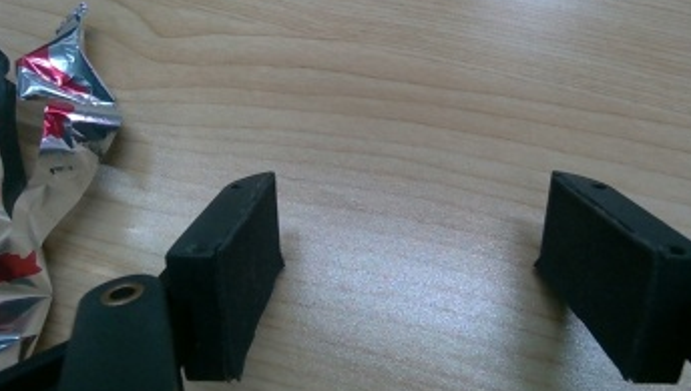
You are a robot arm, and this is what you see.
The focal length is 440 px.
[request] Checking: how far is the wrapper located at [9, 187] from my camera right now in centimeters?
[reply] About 9.5 cm from the camera.
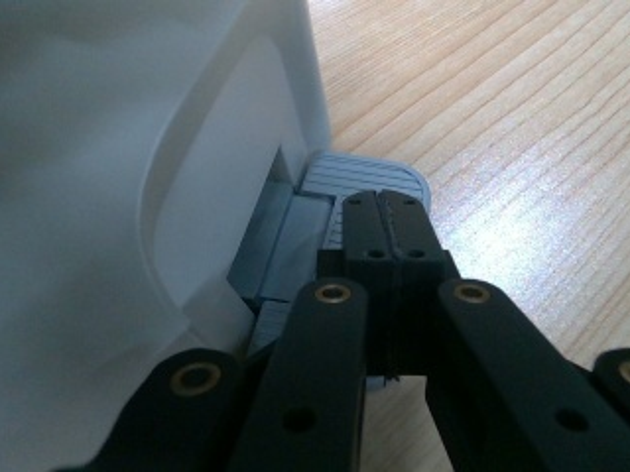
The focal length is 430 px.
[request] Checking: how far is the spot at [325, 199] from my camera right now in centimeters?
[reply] About 12.2 cm from the camera.
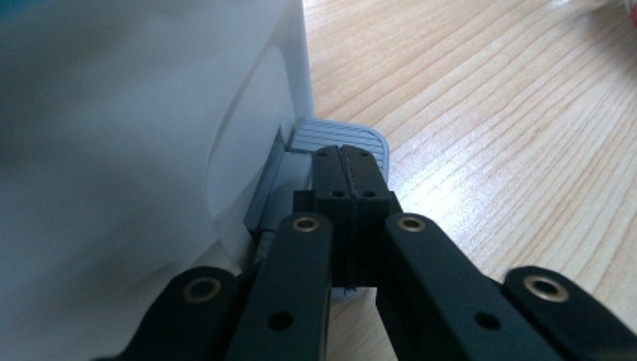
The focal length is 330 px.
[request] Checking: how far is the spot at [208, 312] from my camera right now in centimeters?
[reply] About 5.4 cm from the camera.
